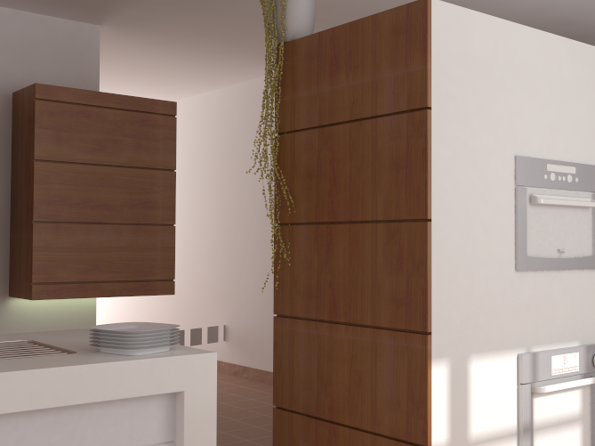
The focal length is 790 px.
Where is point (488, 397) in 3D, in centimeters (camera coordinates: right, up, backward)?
(72, -66, -300)

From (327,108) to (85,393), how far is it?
1659mm

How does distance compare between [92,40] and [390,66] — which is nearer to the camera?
[390,66]

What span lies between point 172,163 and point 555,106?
2.43m

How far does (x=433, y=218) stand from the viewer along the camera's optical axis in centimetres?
282

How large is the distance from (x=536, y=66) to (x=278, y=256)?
4.40 ft

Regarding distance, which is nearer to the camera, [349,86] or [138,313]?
[349,86]

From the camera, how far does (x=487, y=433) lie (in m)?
2.99

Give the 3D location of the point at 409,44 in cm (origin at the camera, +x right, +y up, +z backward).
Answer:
(41, 65, -289)

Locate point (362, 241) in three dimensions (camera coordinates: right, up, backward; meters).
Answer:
(0.25, -0.07, -3.06)

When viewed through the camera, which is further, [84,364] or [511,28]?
[511,28]

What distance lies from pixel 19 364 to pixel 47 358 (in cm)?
12

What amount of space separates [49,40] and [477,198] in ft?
9.87

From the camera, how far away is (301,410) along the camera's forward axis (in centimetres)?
333

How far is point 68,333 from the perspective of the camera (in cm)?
273

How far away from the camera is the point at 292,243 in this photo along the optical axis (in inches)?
134

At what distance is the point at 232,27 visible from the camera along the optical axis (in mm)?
5021

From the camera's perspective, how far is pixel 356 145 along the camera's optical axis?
3100 millimetres

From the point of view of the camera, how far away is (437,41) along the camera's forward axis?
285 centimetres

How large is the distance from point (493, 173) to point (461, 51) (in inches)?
18.9

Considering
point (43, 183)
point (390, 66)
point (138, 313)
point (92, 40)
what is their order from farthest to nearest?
1. point (138, 313)
2. point (92, 40)
3. point (43, 183)
4. point (390, 66)

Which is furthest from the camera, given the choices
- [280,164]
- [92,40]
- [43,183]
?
[92,40]

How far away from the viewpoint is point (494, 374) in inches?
119
